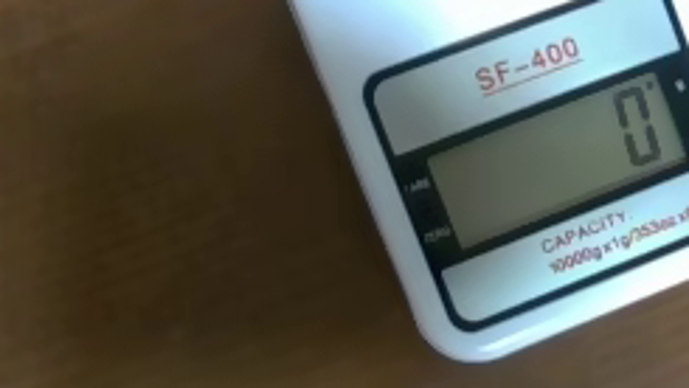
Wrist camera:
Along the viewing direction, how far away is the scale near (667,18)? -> About 19.0 cm
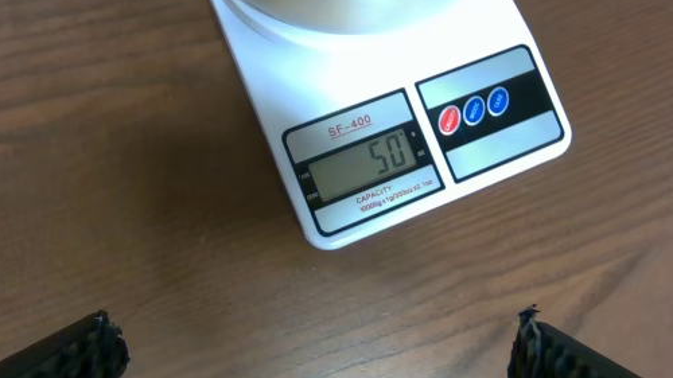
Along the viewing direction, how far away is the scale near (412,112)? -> About 22.1 cm
